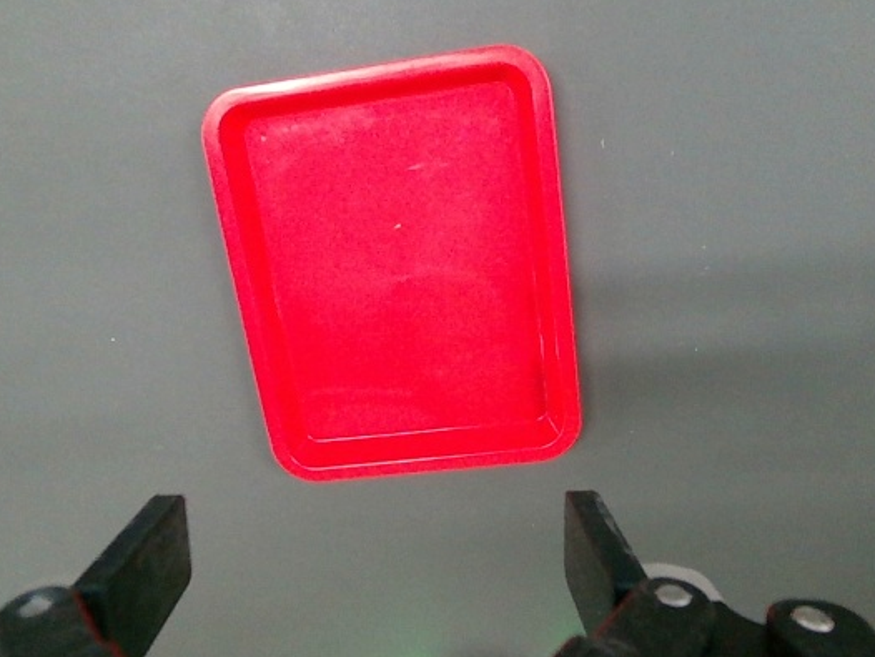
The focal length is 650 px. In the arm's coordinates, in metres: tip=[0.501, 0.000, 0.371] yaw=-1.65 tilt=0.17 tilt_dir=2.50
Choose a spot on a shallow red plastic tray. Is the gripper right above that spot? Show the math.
Shallow red plastic tray: pixel (390, 202)
Going straight down, the gripper lands at: (447, 262)
Gap right in the image ≈ -0.046 m
Gap up in the image ≈ 0.051 m
Image right, in the arm's axes = (cos(yaw), sin(yaw)) = (cos(-1.65), sin(-1.65)) = (-0.079, -0.997)
Image up, in the arm's axes = (-sin(yaw), cos(yaw)) = (0.997, -0.079)
Move = gap right * image right + gap up * image up = -0.046 * (-0.079, -0.997) + 0.051 * (0.997, -0.079) = (0.054, 0.042) m
Goal = tip + move = (0.501, 0.000) + (0.054, 0.042) = (0.555, 0.042) m
Distance to move = sqrt(0.054^2 + 0.042^2) = 0.068 m
Lined up (within 0.02 m)? 0.068 >= 0.02, so no
